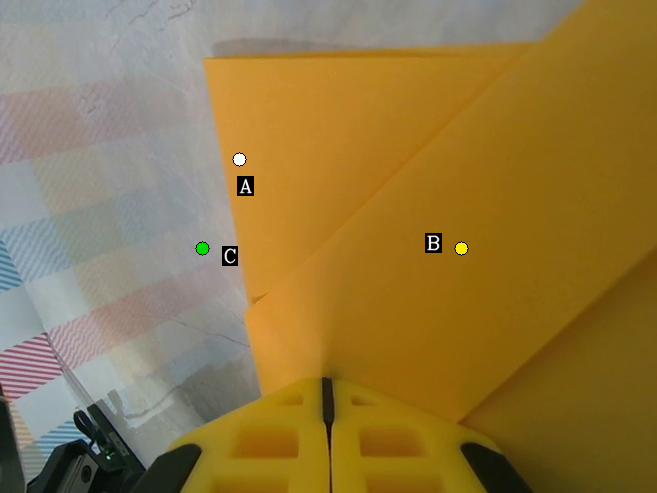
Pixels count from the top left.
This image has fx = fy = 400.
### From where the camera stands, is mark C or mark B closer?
Mark B.

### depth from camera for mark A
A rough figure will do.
Approximately 8 centimeters.

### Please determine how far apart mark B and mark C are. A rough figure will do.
Approximately 8 centimeters.

